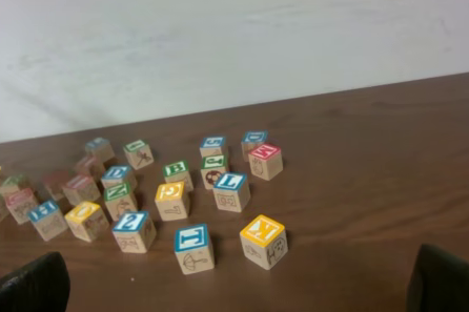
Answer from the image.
> Could you tell me the width of the yellow block at pixel (263, 228)? Round it.
Around 3 cm, I'd say.
